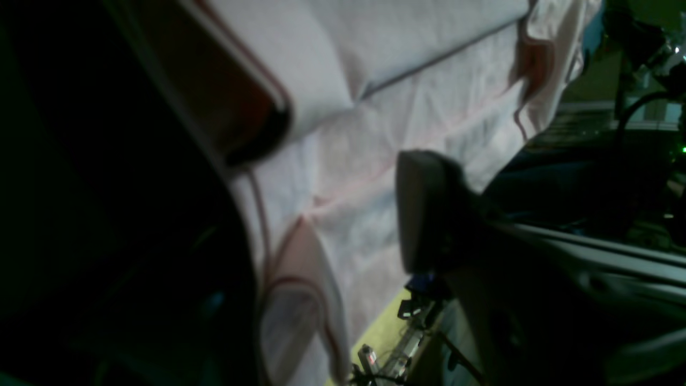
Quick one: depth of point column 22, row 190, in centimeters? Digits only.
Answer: 6.7
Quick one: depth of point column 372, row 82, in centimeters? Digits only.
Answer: 13.4
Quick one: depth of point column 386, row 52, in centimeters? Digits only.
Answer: 13.8
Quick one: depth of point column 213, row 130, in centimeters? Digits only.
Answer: 9.2
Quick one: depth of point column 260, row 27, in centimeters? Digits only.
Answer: 9.5
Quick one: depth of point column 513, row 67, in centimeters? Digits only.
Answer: 24.7
